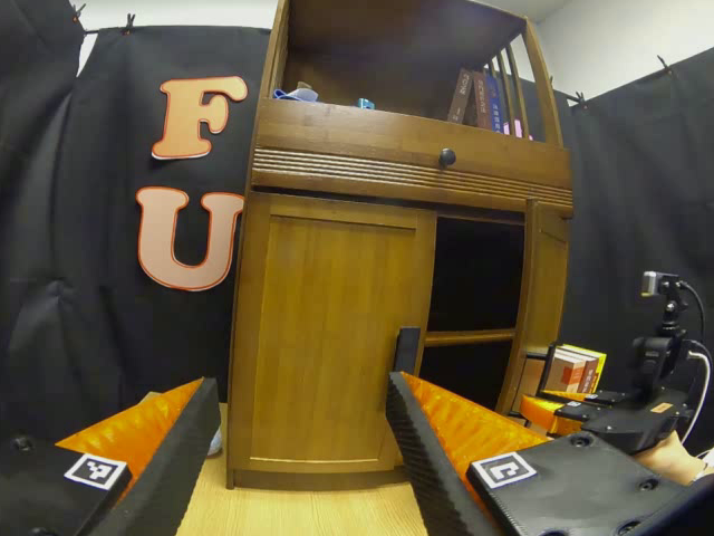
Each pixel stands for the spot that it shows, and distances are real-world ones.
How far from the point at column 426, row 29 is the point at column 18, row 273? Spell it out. one thousand two hundred eighty-eight millimetres
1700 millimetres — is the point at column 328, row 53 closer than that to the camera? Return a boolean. true
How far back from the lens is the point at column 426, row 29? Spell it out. seven hundred thirteen millimetres
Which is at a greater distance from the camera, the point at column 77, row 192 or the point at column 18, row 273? the point at column 77, row 192
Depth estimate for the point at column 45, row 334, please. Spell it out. six hundred eighty-four millimetres
